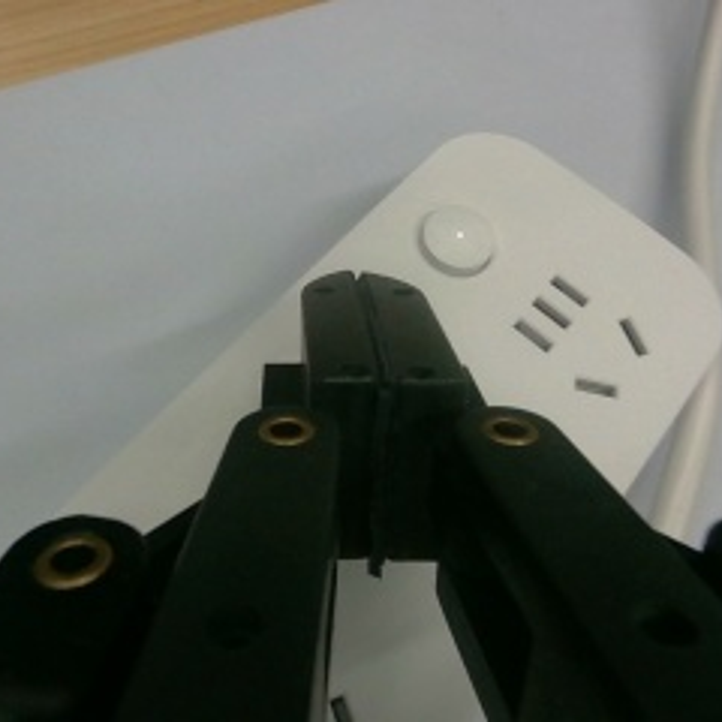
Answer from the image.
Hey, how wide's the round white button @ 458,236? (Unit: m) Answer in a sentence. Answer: The real-world width of the round white button @ 458,236 is close to 0.015 metres.
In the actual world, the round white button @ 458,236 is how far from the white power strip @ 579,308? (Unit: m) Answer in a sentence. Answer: The actual distance between the round white button @ 458,236 and the white power strip @ 579,308 is close to 0.027 metres.
